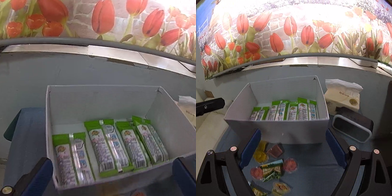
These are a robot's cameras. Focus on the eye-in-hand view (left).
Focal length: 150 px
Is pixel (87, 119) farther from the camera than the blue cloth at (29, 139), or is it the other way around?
pixel (87, 119)
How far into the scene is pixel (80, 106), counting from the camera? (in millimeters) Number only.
343
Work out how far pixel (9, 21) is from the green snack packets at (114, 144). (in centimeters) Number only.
40.6
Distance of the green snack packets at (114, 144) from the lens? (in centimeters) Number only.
32.3
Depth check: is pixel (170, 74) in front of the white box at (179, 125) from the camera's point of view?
Nope.
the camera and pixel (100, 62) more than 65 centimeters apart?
Nope.
